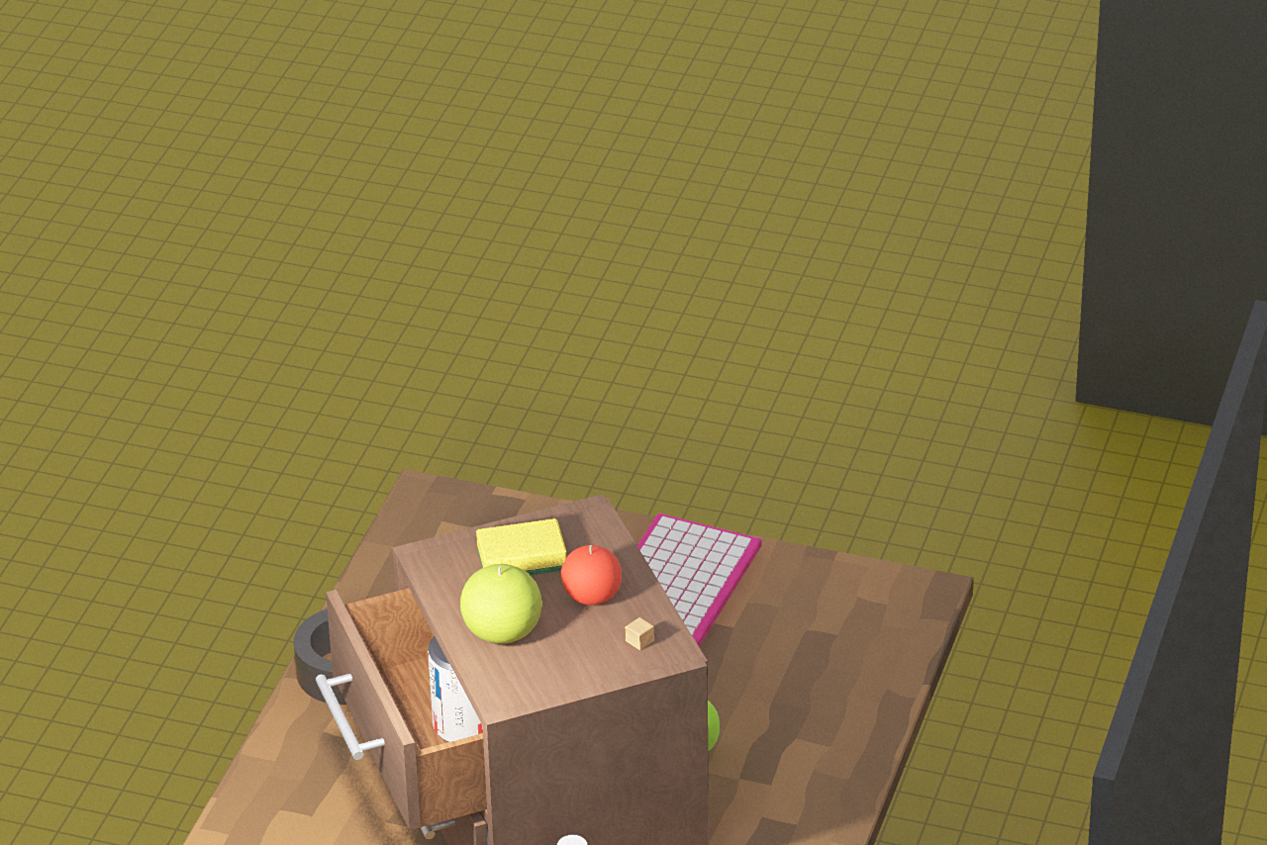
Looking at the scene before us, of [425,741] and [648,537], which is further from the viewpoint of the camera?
[648,537]

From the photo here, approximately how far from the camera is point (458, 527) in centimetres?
475.9

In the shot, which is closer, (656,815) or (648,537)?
(656,815)

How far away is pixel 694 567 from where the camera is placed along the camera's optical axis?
15.314 ft

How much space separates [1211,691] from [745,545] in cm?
59.3

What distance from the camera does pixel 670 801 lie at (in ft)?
13.836

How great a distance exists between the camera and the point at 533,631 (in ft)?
13.679

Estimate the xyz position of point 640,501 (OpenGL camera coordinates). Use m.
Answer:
(0.011, -0.112, -5.802)

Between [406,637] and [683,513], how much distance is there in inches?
58.99

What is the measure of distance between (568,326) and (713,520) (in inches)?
20.26

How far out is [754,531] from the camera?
226.09 inches

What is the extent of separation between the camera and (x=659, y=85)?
21.834 feet

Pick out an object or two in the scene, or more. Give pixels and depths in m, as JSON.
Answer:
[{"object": "cube", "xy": [639, 633], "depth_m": 4.132}]

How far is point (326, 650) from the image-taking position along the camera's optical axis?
4.581m

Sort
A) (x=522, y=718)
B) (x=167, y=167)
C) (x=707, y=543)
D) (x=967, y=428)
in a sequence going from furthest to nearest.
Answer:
(x=167, y=167) → (x=967, y=428) → (x=707, y=543) → (x=522, y=718)

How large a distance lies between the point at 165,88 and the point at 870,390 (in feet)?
4.588

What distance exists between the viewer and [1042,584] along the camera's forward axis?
18.508 ft

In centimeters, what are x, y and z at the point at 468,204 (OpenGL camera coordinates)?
(-25.9, 34.3, -639.6)
